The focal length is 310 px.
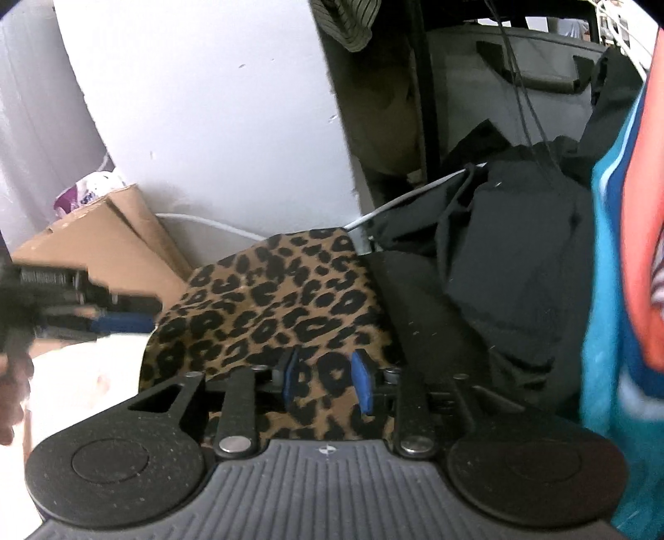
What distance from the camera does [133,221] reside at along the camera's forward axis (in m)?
0.258

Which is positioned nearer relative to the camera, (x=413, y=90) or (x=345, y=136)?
(x=345, y=136)

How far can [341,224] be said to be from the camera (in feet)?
1.035

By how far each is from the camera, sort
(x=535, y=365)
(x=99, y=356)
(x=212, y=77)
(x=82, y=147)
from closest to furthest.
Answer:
(x=535, y=365) → (x=212, y=77) → (x=99, y=356) → (x=82, y=147)

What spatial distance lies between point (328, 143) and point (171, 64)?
0.168 m

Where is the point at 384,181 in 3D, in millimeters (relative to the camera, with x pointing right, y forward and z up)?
(96, 515, 180)

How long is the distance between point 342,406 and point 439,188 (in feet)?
0.731

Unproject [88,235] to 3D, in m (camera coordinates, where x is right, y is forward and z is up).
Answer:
(-0.269, 0.264, 0.055)

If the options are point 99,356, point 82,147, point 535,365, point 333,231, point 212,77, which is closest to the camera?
point 535,365

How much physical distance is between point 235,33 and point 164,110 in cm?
9.8

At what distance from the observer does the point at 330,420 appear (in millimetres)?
186

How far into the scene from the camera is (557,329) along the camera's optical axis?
0.531ft

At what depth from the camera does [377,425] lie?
181 millimetres

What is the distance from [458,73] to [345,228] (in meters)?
0.287

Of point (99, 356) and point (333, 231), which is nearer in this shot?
point (333, 231)

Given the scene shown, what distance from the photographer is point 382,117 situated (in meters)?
0.440

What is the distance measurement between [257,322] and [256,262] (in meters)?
0.075

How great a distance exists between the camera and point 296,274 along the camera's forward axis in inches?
10.77

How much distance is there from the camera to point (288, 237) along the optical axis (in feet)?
0.993

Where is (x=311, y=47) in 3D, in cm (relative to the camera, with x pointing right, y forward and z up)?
(-1.5, 19.9, 19.4)

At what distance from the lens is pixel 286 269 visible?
0.282 metres

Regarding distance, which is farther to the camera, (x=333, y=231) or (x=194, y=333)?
(x=333, y=231)

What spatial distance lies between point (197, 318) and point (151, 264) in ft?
0.352
